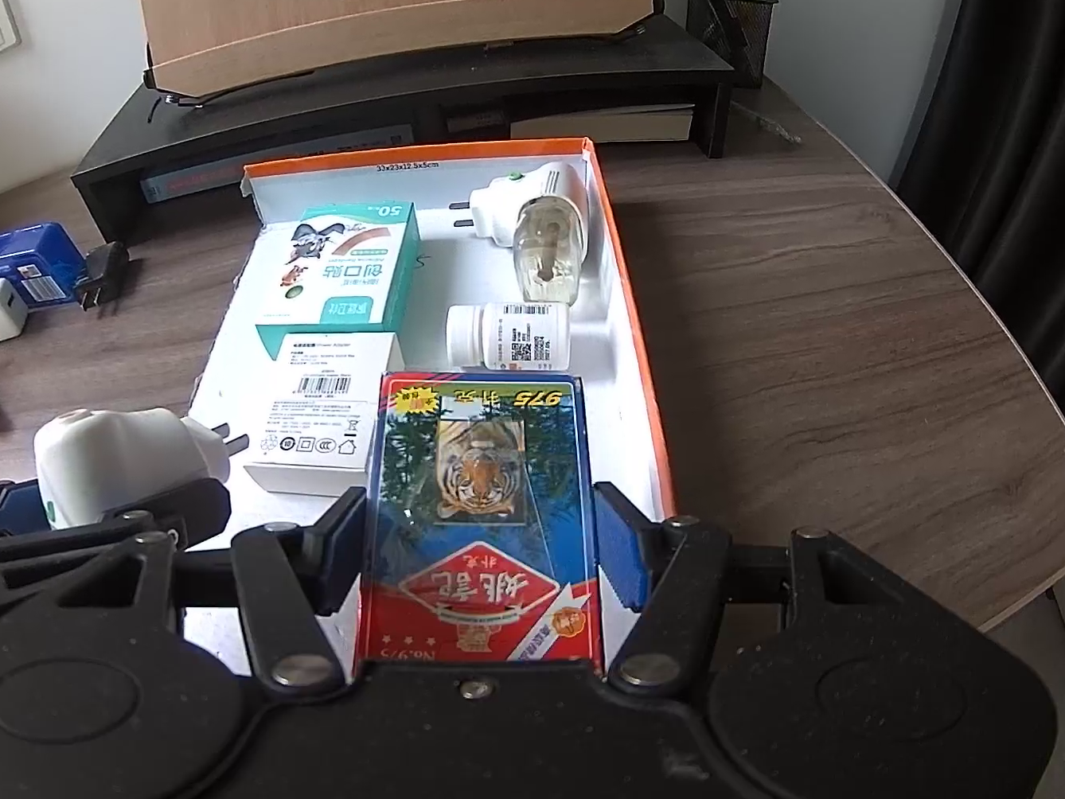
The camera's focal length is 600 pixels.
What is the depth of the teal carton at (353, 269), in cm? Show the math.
Actual size ≈ 8.6 cm
Opposite edges: (264, 289), (416, 256)
Size in pixels = sqrt((416 - 264)^2 + (289 - 256)^2) = 156 px
Depth = focal length * actual size / size in pixels = 600 * 8.6 / 156 = 33.1 cm
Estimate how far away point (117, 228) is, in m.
0.40
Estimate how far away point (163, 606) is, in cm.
6.8
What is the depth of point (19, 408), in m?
0.31
